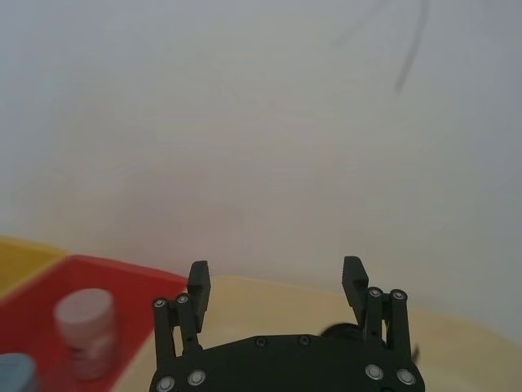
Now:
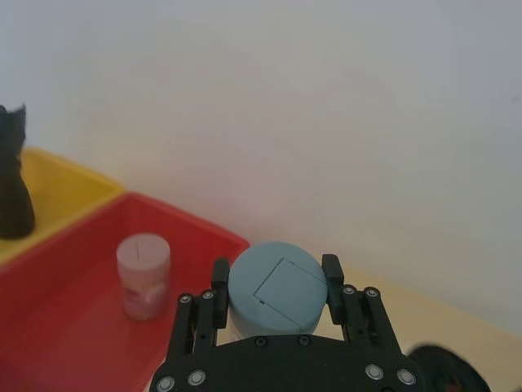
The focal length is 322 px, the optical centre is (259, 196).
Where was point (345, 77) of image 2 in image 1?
[174, 97]
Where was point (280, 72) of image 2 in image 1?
[121, 102]
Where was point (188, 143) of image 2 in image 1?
[57, 183]
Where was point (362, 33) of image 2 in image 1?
[175, 60]
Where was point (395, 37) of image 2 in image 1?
[200, 59]
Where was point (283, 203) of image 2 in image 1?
[157, 220]
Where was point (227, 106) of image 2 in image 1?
[84, 141]
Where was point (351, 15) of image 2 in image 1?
[162, 47]
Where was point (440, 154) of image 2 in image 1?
[264, 147]
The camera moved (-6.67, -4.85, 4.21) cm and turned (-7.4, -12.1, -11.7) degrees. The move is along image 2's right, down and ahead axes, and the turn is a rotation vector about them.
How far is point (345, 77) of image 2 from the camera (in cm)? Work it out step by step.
In image 1: (174, 97)
Lens distortion: small
Without the rotation = (174, 97) rotated by (7.4, 12.1, 11.7) degrees = (267, 44)
Shift in x = 267 − 345 = -78 px
Pixels from centre = 267 − 259 = 8 px
Depth = (focal length × move right − pixels from centre × move ahead) ÷ shift = (322 × (-6.67) − 8 × 4.21) ÷ (-78) = (-2147.74 − 33.68) ÷ (-78) = -2181.42 ÷ (-78) = 28.0 cm
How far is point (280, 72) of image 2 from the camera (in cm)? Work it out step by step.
In image 1: (121, 102)
Lens distortion: small
Without the rotation = (121, 102) rotated by (7.4, 12.1, 11.7) degrees = (216, 43)
Shift in x = 216 − 280 = -64 px
Pixels from centre = 216 − 259 = -43 px
Depth = (focal length × move right − pixels from centre × move ahead) ÷ shift = (322 × (-6.67) − (-43) × 4.21) ÷ (-64) = (-2147.74 − (-181.03)) ÷ (-64) = -1966.71 ÷ (-64) = 30.7 cm
